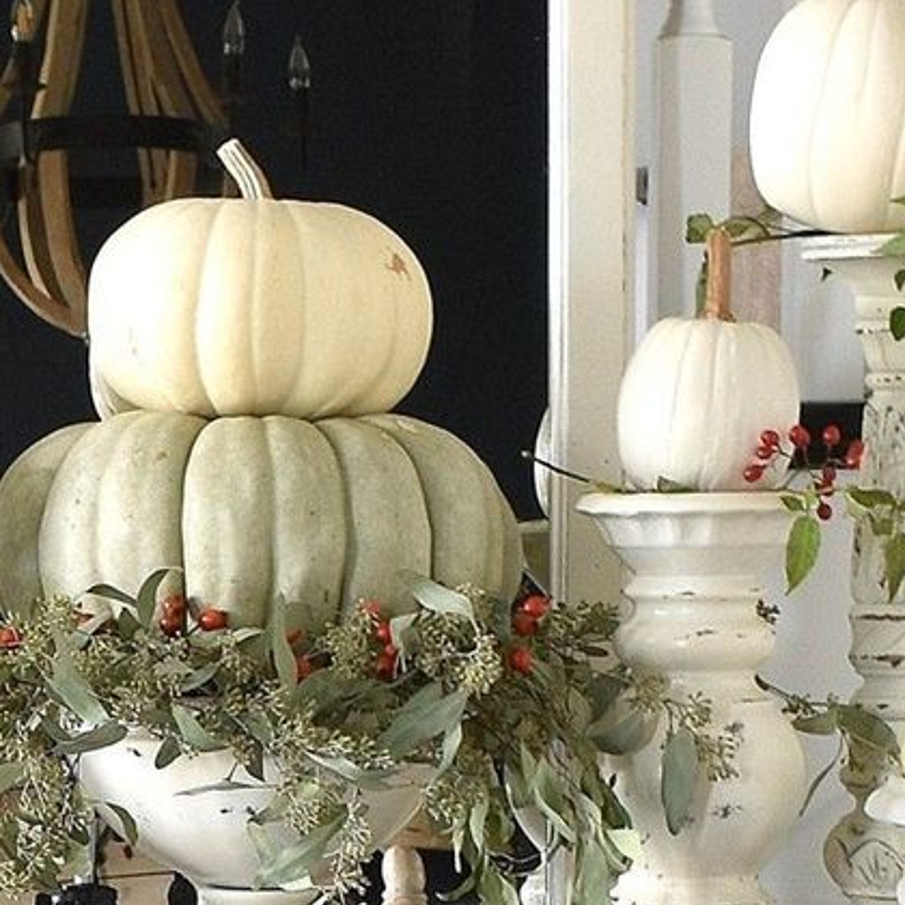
Estimate the real-world distance between the short white pedestal at [731, 824] and the white pumpkin at [257, 307].
0.39 m
I'm curious how wide the white pumpkin at [257, 307] is.
0.19 m
